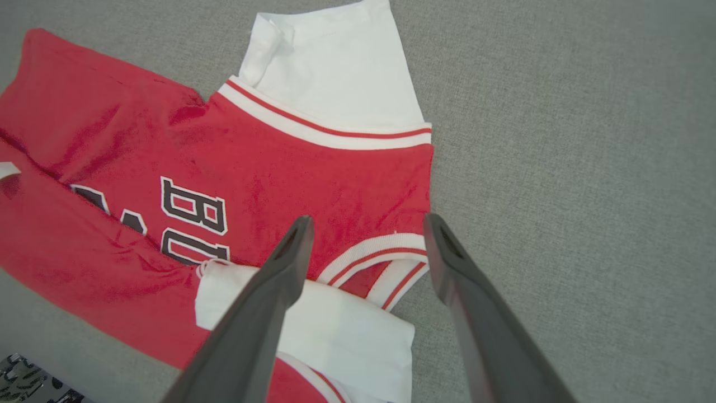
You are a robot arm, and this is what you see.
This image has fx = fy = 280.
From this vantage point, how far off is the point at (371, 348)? 6.4 in
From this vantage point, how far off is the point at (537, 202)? 7.6 in
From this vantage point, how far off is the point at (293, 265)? 3.3 in
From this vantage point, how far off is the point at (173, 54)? 8.9 in
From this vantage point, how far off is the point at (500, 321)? 2.6 in
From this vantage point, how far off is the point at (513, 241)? 7.5 in
